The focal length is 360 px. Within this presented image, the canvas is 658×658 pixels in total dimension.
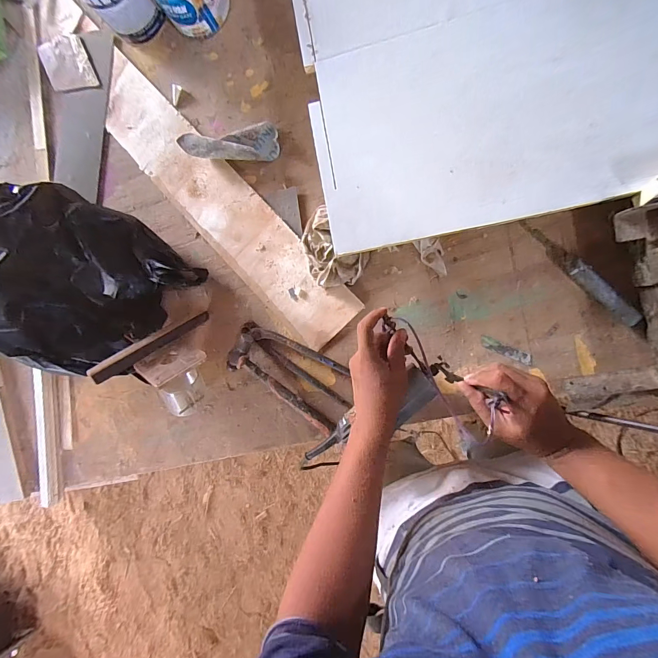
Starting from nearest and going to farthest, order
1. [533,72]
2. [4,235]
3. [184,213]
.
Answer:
[533,72] → [4,235] → [184,213]

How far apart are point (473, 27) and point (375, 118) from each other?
0.163 meters

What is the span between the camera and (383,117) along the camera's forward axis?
0.505 metres

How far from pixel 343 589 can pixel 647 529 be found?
0.311m

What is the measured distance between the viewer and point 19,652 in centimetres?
160.7

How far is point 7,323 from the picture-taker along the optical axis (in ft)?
1.894

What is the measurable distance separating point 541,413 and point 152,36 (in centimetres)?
86.6

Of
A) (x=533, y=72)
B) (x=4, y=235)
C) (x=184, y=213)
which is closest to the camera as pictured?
(x=533, y=72)

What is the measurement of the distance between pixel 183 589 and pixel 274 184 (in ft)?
5.684

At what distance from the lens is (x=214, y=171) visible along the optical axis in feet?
2.061

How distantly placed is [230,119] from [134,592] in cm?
192.0

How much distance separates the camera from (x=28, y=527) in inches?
63.30

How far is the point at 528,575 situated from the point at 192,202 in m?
0.686

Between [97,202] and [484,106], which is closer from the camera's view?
[484,106]

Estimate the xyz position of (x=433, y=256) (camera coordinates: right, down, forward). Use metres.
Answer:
(0.165, -0.114, 0.562)

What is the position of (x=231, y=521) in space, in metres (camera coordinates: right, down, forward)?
(-0.409, 0.807, 1.496)

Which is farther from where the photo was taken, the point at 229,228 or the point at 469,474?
the point at 229,228

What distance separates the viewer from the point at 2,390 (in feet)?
2.392

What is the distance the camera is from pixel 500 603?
26.2 cm

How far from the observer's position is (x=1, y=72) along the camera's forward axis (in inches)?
26.56

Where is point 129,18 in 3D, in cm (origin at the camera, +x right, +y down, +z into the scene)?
(-32.9, -51.1, 58.6)

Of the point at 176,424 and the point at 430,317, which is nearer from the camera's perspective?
the point at 430,317

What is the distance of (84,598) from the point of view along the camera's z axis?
1577 mm
